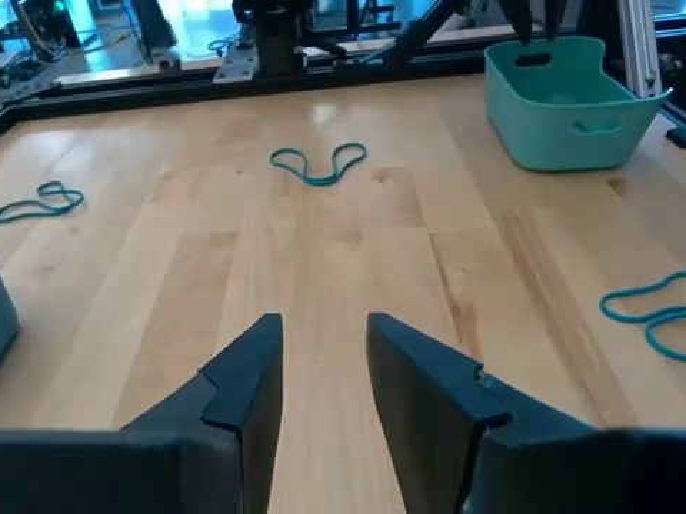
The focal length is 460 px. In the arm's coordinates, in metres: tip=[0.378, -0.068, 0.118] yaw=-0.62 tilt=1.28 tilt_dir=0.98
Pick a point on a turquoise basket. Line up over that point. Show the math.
Turquoise basket: pixel (569, 119)
Spot straight below the gripper: below the picture
Gap right in the picture ≈ 0.192 m
Gap up in the picture ≈ 0.250 m
Picture right, in the arm's axes = (cos(yaw), sin(yaw)) = (cos(-0.62), sin(-0.62)) = (0.814, -0.581)
Picture up, in the arm's axes = (-sin(yaw), cos(yaw)) = (0.581, 0.814)
Move = gap right × picture right + gap up × picture up = 0.192 × (0.814, -0.581) + 0.250 × (0.581, 0.814) = (0.302, 0.092) m
Goal = tip + move = (0.378, -0.068) + (0.302, 0.092) = (0.680, 0.024) m
Length of the move = √(0.302² + 0.092²) = 0.316 m
Lined up before the move (within 0.02 m)? 0.316 ≥ 0.02, so no
